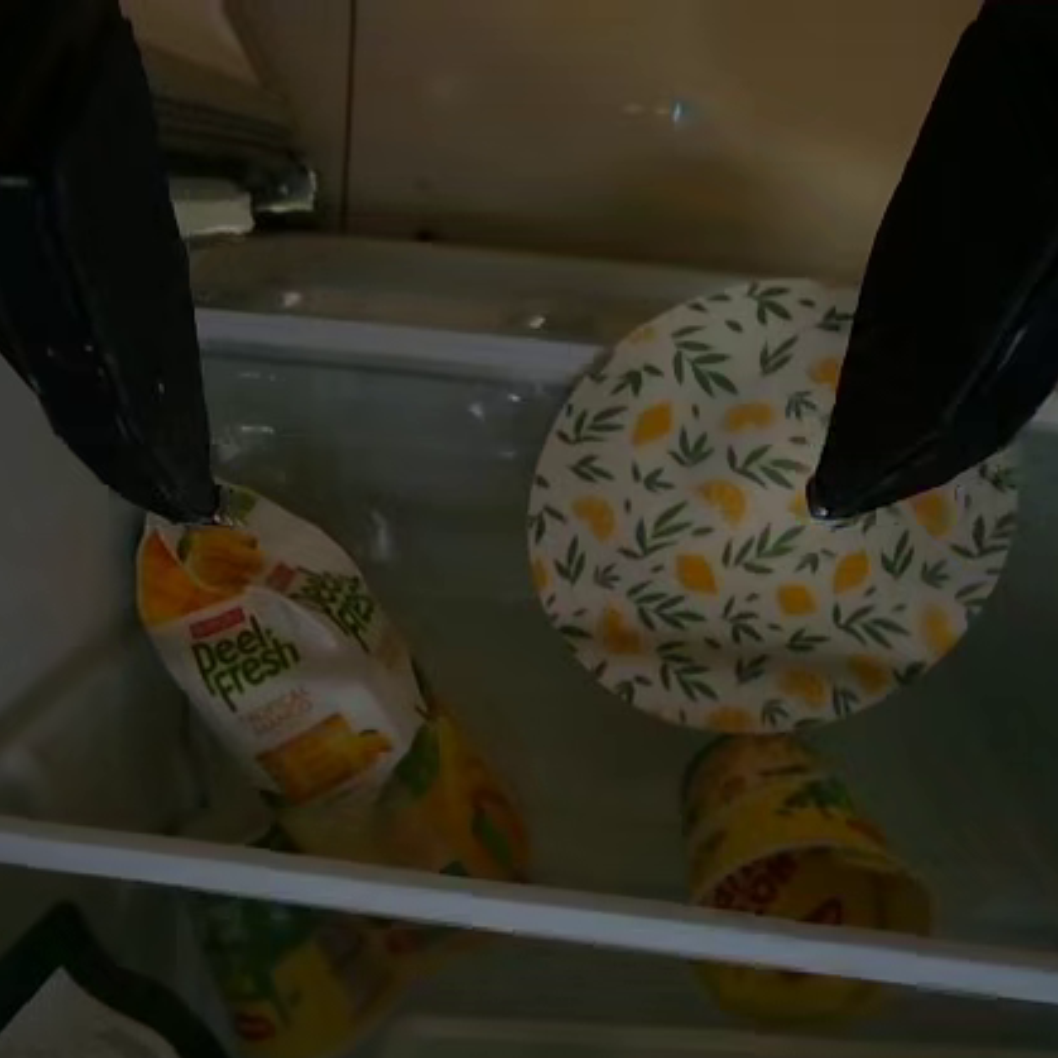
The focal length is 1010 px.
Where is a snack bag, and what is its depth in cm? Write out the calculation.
Pixel: (261, 617)
Endpoints: (238, 763), (405, 651)
Size in the image = √((405 − 238)² + (763 − 651)²) = 201 px
Actual size ≈ 5.5 cm
Distance = focal length × actual size ÷ size in the image = 1010 × 5.5 ÷ 201 = 27.6 cm
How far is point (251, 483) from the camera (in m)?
0.29
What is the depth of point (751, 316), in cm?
25.8
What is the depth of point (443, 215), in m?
0.44
